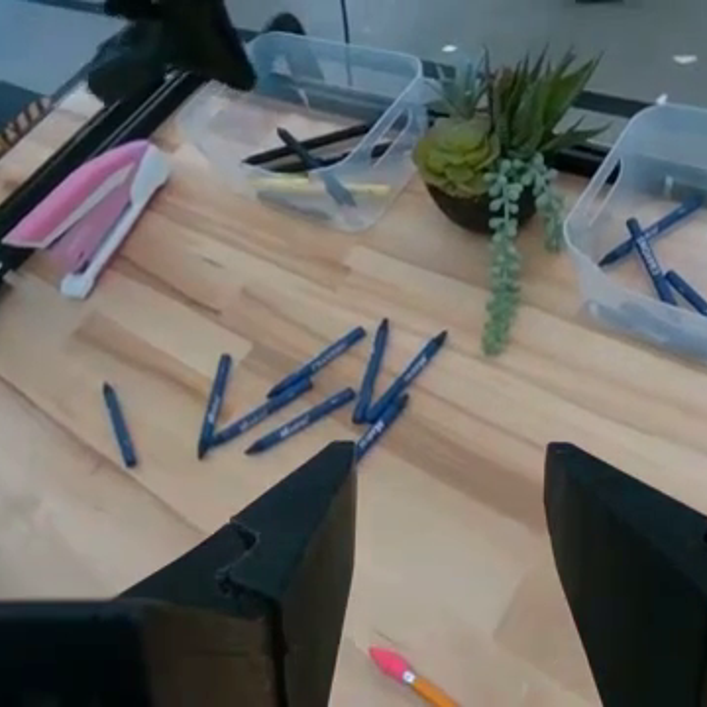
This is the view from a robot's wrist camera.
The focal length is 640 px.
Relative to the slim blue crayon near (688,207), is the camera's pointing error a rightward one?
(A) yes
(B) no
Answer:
B
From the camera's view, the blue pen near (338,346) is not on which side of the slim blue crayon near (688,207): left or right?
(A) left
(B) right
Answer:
B
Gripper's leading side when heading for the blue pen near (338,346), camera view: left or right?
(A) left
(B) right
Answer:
A
